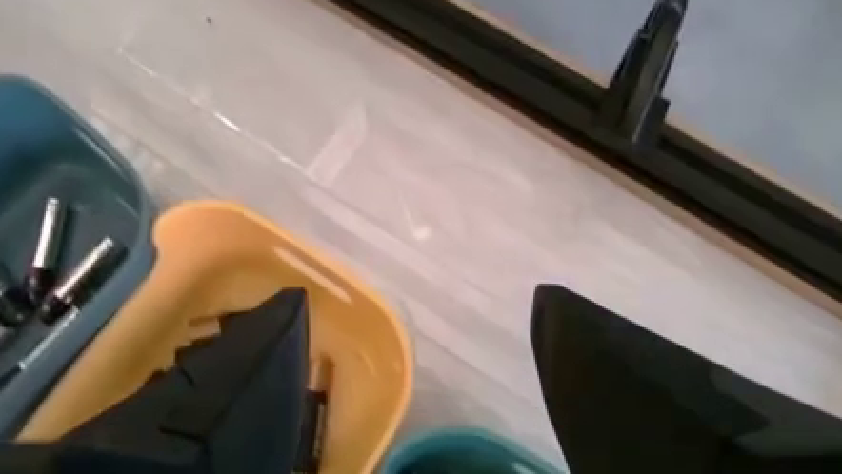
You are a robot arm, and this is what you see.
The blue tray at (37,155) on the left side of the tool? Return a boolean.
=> true
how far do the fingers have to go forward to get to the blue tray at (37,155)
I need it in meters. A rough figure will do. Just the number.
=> 0.16
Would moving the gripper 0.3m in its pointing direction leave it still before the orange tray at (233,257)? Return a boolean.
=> false
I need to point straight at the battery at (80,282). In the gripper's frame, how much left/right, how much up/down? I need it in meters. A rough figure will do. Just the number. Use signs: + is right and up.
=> [-0.13, -0.06]
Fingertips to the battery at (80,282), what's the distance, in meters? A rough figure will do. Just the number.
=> 0.19
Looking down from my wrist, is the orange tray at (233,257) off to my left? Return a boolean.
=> true
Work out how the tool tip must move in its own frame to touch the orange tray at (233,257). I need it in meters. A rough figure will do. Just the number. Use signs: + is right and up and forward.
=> [-0.06, -0.04, 0.12]
